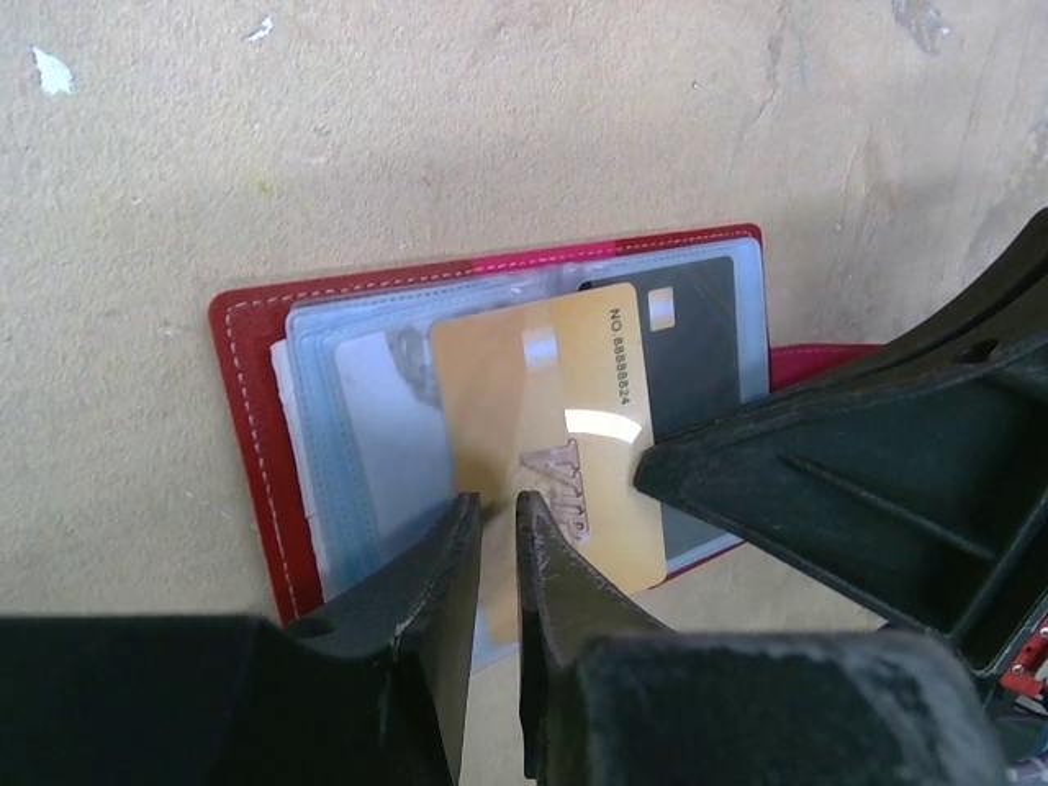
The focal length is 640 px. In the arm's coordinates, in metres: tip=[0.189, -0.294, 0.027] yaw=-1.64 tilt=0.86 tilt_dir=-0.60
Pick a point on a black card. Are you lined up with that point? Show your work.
Black card: pixel (696, 351)
Where the gripper would land if it went straight down: (485, 499)
Gap right in the picture ≈ 0.066 m
Gap up in the picture ≈ 0.035 m
Picture right, in the arm's axes = (cos(yaw), sin(yaw)) = (cos(-1.64), sin(-1.64)) = (-0.069, -0.998)
Picture up, in the arm's axes = (-sin(yaw), cos(yaw)) = (0.998, -0.069)
Move = gap right × picture right + gap up × picture up = 0.066 × (-0.069, -0.998) + 0.035 × (0.998, -0.069) = (0.030, -0.068) m
Goal = tip + move = (0.189, -0.294) + (0.030, -0.068) = (0.219, -0.362) m
Length of the move = √(0.030² + (-0.068)²) = 0.074 m
Lined up (within 0.02 m)? 0.074 ≥ 0.02, so no
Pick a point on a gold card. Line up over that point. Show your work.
Gold card: pixel (547, 410)
Where the gripper would land if it went straight down: (485, 499)
Gap right in the picture ≈ 0.016 m
Gap up in the picture ≈ 0.021 m
Picture right, in the arm's axes = (cos(yaw), sin(yaw)) = (cos(-1.64), sin(-1.64)) = (-0.069, -0.998)
Picture up, in the arm's axes = (-sin(yaw), cos(yaw)) = (0.998, -0.069)
Move = gap right × picture right + gap up × picture up = 0.016 × (-0.069, -0.998) + 0.021 × (0.998, -0.069) = (0.020, -0.017) m
Goal = tip + move = (0.189, -0.294) + (0.020, -0.017) = (0.209, -0.311) m
Length of the move = √(0.020² + (-0.017)²) = 0.026 m
Lined up to begin with (within 0.02 m)? 0.026 ≥ 0.02, so no
